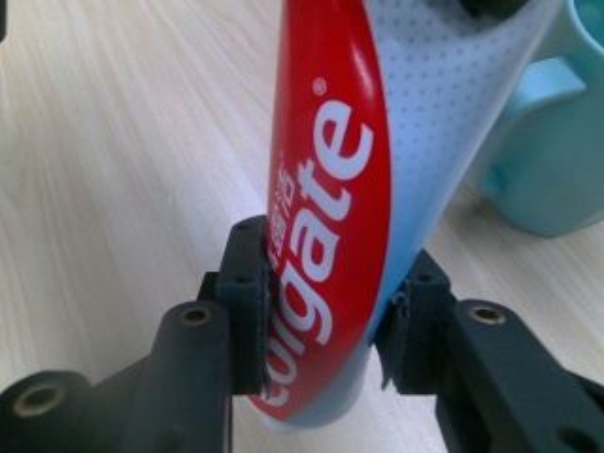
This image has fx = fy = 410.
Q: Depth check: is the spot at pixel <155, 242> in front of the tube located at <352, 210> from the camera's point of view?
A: no
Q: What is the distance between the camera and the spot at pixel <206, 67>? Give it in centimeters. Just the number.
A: 27.5
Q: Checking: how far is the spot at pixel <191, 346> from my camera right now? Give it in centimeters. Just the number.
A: 6.1
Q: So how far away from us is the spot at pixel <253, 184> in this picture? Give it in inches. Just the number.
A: 9.0
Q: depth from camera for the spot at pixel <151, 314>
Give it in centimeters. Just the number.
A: 19.1
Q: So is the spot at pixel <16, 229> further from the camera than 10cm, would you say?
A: yes
